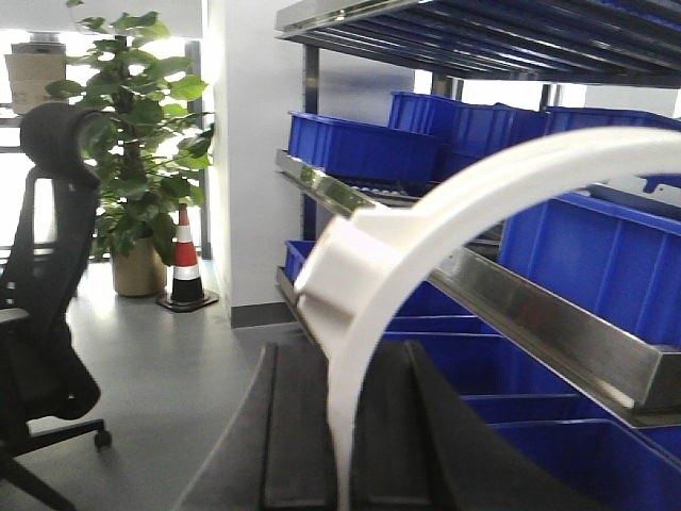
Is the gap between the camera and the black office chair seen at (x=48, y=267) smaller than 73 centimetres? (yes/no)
No
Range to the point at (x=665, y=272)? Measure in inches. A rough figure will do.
About 26 inches.
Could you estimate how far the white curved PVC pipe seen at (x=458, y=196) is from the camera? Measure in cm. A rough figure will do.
10 centimetres, roughly.
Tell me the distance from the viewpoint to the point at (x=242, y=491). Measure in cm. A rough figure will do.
Looks like 7 centimetres.
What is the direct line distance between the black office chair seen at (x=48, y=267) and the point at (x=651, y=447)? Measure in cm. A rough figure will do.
Close to 154 centimetres.
